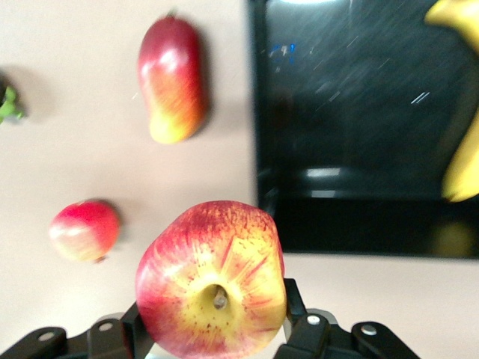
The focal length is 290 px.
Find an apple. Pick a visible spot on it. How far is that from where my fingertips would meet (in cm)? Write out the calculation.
Where the fingertips would meet: at (223, 292), depth ~ 16.4 cm
Apple: at (212, 293), depth ~ 12.7 cm
Forward = object depth - fingertip depth = 12.7 - 16.4 = -3.7 cm
Right of the fingertips ~ -0.3 cm
Down from the fingertips ~ -1.3 cm
Straight-line distance = sqrt(forward**2 + right**2 + down**2) = sqrt((-3.7)**2 + (-0.3)**2 + (-1.3)**2) = 3.9 cm
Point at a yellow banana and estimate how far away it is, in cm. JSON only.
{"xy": [456, 14], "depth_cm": 24.3}
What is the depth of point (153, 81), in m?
0.264
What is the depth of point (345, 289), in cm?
40.4
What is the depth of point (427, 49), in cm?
26.7
